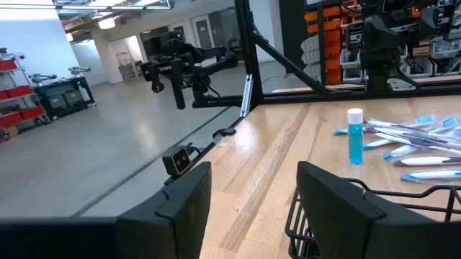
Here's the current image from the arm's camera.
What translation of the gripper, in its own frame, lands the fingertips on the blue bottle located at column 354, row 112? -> right: 18.3 centimeters; down: 4.6 centimeters; forward: 25.6 centimeters
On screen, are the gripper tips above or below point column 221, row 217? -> above
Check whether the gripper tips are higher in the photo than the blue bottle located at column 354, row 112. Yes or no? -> no
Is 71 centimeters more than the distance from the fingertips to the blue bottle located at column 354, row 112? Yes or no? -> yes
